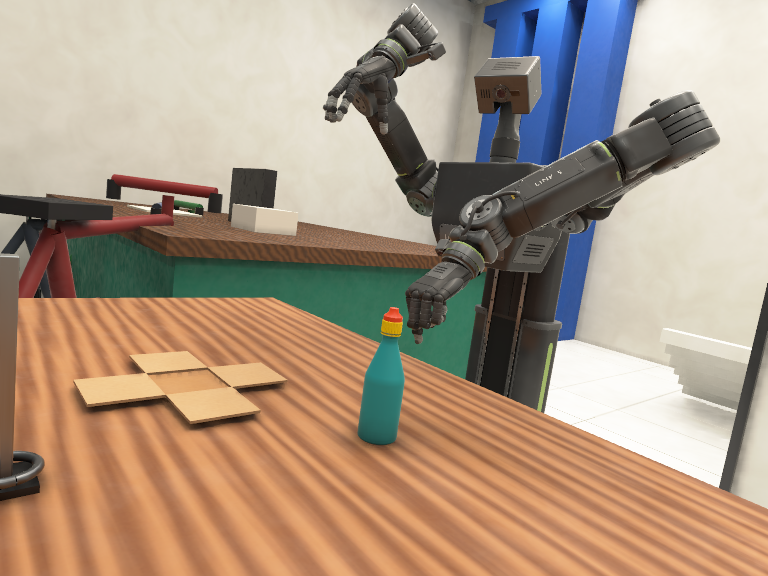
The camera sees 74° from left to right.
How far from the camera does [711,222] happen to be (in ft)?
15.69

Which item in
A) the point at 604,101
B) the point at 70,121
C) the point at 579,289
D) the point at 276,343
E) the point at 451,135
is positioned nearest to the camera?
the point at 276,343

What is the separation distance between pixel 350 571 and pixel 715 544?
41.4cm

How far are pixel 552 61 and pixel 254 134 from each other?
3376mm

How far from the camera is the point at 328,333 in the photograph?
128.6 centimetres

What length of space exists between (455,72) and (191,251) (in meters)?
6.05

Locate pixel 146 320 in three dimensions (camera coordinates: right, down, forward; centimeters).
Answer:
(-55.0, 7.5, 117.8)

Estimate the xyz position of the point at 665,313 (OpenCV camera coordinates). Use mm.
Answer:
(2808, 254, 5079)

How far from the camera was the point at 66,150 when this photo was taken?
4286 mm

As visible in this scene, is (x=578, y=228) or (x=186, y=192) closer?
(x=578, y=228)

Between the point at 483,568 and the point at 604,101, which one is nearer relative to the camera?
the point at 483,568

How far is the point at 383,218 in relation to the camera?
21.756 feet

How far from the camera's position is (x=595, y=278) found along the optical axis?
5631 millimetres

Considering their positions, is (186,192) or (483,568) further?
(186,192)

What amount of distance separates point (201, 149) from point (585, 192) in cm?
490.0

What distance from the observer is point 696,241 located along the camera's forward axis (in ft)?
16.00

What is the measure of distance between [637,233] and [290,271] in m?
4.36

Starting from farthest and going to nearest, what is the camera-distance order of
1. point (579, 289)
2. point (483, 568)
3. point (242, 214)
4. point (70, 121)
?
point (579, 289)
point (70, 121)
point (242, 214)
point (483, 568)

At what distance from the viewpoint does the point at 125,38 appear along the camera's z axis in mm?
4405

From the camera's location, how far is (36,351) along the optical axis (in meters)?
0.88

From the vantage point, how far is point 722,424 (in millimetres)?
3478

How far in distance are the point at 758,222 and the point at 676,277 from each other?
81.8 cm

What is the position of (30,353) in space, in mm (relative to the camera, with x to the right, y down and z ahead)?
(-602, 112, 867)
